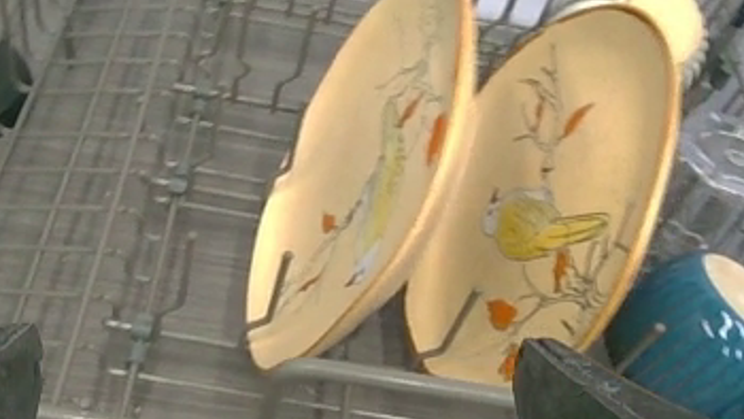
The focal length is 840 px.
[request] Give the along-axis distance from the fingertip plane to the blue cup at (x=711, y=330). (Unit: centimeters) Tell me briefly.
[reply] Around 13.2 centimetres to go.
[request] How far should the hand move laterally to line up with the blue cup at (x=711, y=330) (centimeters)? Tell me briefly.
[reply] Probably 19.3 centimetres to the right.
